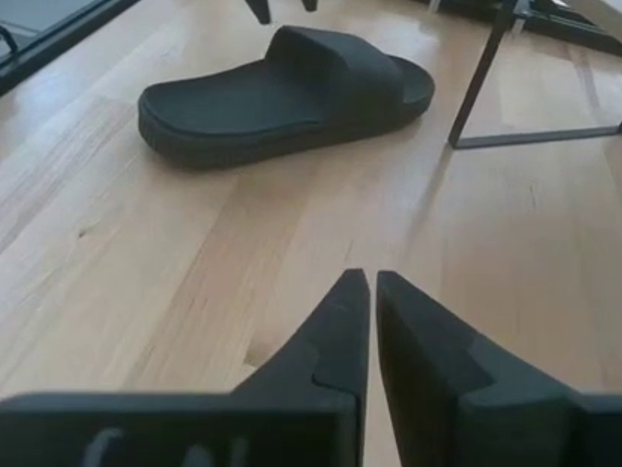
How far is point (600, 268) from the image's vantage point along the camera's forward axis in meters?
0.320

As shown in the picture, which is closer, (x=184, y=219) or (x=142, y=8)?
(x=184, y=219)

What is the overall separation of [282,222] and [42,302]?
0.136m

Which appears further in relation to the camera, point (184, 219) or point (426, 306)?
point (184, 219)

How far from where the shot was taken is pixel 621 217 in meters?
0.363

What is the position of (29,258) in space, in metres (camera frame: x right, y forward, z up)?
(-0.147, 0.261, -0.013)

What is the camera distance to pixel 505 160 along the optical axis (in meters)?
0.393

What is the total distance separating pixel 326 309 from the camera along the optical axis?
84 millimetres

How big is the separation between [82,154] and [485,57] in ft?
0.942

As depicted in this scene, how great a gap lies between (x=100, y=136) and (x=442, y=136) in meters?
0.261

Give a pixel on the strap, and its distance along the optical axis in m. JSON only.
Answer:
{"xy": [330, 53], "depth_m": 0.337}

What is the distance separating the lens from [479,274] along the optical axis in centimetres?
30.0

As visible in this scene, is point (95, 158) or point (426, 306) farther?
point (95, 158)

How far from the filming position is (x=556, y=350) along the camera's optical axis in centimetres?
26.9

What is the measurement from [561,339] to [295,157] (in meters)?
0.207

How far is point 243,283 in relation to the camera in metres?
0.270

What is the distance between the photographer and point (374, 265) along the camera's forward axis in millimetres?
292

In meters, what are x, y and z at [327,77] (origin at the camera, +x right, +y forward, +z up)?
(0.012, 0.344, 0.111)
